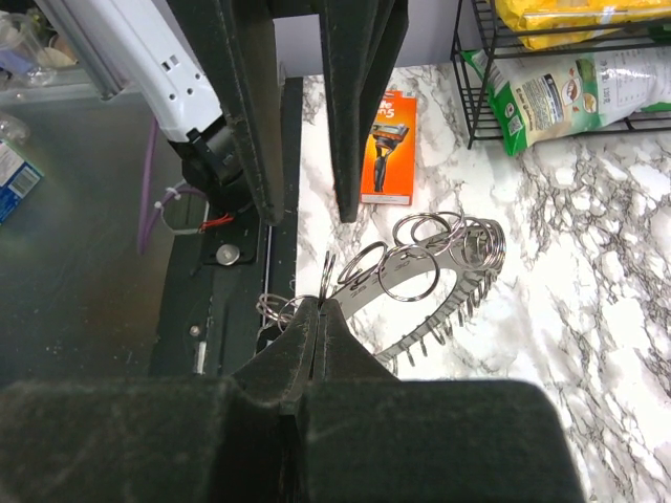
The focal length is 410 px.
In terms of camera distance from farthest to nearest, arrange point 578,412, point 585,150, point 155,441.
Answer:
point 585,150 > point 578,412 > point 155,441

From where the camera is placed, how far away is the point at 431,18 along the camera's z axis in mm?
626

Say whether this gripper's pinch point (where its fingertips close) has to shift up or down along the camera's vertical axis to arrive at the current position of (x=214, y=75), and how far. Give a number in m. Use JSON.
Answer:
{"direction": "up", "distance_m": 0.067}

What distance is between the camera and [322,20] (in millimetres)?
100

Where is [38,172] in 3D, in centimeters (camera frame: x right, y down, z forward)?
(-45.3, -12.3, 61.5)

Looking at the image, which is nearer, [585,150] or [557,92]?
[557,92]

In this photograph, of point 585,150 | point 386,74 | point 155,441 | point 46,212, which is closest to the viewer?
point 155,441

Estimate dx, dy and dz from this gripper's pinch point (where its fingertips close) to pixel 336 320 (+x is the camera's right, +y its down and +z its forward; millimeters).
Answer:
(5, -1, -31)

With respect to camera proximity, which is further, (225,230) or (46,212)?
(46,212)

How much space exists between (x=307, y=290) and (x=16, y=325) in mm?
363

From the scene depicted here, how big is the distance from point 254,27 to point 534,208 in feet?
1.577

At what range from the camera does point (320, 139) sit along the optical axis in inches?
24.01

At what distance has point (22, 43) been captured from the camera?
739mm

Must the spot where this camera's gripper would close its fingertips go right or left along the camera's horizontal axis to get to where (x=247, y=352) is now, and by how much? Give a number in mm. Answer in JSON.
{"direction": "left", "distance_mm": 94}

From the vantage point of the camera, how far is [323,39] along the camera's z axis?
0.103m

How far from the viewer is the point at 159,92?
0.392m

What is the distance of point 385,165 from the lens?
54.4 cm

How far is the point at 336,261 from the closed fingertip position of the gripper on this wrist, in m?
0.352

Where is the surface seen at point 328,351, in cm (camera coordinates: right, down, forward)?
(-0.2, 2.2, 9.4)

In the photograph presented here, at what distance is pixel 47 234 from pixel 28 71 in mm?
407

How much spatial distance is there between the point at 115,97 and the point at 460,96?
0.575m

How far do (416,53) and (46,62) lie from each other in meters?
0.683

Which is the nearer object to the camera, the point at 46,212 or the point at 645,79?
the point at 645,79

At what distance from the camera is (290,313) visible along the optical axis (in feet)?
1.566

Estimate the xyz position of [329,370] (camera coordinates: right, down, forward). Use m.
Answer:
(-0.002, 0.023, 0.083)

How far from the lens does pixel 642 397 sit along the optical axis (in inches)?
15.63

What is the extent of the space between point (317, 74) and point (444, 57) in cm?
21.1
